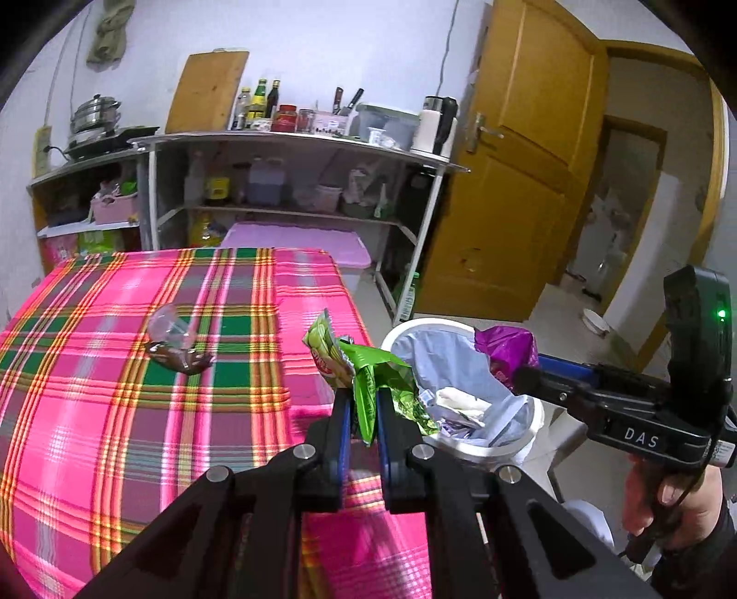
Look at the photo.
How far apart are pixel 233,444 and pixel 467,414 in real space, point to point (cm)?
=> Approximately 33.0 centimetres.
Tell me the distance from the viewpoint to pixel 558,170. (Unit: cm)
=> Approximately 100.6 centimetres.
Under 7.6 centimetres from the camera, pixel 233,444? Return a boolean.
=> False
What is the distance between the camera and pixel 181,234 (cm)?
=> Approximately 109.1 centimetres.
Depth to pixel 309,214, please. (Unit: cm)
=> Approximately 111.2 centimetres.
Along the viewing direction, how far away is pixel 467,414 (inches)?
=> Approximately 15.4 inches.
